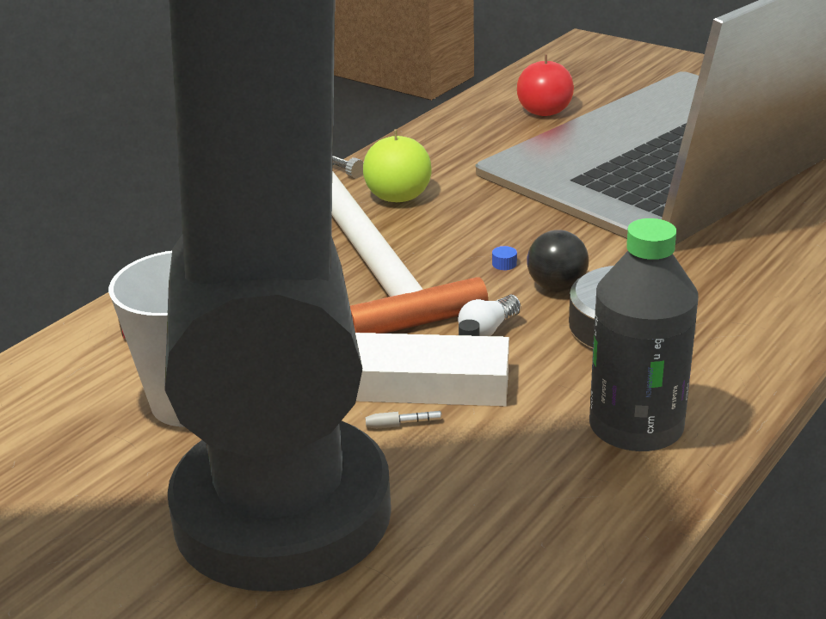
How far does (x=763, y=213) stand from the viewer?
42.85 inches

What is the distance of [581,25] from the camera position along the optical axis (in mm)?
3486

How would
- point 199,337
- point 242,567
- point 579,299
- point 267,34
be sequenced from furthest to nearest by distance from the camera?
point 579,299
point 242,567
point 199,337
point 267,34

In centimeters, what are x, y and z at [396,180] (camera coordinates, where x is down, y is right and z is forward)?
(-11.8, -1.5, 109.6)

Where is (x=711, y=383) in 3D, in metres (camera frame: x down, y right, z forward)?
(0.053, 0.216, 0.872)

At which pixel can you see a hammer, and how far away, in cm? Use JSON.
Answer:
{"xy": [395, 278], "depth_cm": 96.7}

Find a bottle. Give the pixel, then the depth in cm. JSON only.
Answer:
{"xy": [643, 343], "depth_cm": 76.4}

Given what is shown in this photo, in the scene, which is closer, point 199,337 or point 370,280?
point 199,337

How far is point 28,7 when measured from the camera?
3.81 metres

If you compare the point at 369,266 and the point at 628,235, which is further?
the point at 369,266

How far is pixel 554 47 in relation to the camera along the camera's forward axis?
57.78 inches

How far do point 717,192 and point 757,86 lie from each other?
99 mm

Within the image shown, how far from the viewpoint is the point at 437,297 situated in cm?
93.9

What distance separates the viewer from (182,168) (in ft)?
2.04

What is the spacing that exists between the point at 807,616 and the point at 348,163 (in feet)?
2.85

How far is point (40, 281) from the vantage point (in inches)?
92.20

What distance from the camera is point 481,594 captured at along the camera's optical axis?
0.70 metres

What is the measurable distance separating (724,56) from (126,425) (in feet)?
1.73

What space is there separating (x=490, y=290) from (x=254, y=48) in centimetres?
46.3
